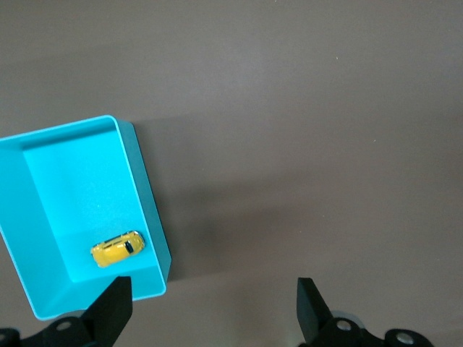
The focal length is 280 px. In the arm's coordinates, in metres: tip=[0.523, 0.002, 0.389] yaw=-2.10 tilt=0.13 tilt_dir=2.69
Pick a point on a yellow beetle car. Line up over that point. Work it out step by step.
Yellow beetle car: at (126, 245)
Spot straight below the gripper: (226, 164)
Gap right in the image ≈ -0.191 m
Gap up in the image ≈ -0.139 m
Image right, in the arm's axes = (cos(yaw), sin(yaw)) = (cos(-2.10), sin(-2.10)) = (-0.505, -0.863)
Image up, in the arm's axes = (-sin(yaw), cos(yaw)) = (0.863, -0.505)
Move = gap right · image right + gap up · image up = -0.191 · (-0.505, -0.863) + (-0.139) · (0.863, -0.505) = (-0.024, 0.235) m
Target = tip + move = (0.523, 0.002) + (-0.024, 0.235) = (0.499, 0.237) m
Distance to move = √((-0.024)² + 0.235²) = 0.236 m
Already lined up (within 0.02 m)? 0.236 ≥ 0.02, so no
